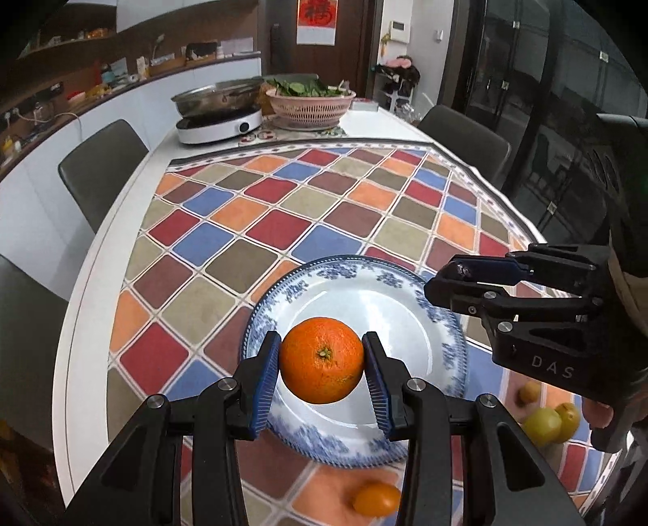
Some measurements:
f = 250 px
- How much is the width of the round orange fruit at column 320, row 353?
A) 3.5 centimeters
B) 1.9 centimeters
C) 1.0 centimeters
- A)
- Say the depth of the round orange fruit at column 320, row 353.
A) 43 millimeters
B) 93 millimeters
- B)
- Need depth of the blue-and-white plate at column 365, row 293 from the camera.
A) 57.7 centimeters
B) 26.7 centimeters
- B)
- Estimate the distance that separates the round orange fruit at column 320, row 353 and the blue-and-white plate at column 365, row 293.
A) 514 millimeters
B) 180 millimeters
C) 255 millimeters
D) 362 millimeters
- B)
